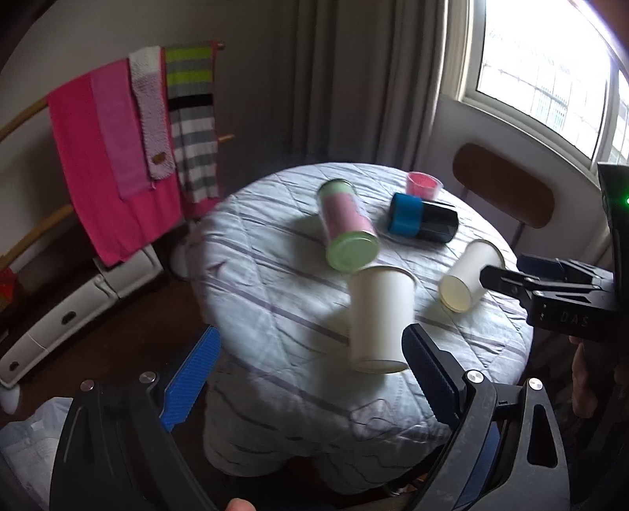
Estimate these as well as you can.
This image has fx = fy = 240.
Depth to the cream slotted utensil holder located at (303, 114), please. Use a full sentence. There isn't a cream slotted utensil holder in this view.
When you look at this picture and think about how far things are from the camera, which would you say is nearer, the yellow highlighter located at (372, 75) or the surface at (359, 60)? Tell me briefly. There isn't a yellow highlighter in this view.
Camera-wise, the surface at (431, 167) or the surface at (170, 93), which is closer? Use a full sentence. Measured from the camera, the closer of the surface at (431, 167) and the surface at (170, 93) is the surface at (170, 93).
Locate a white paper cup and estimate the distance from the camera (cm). (380, 319), 19.1cm
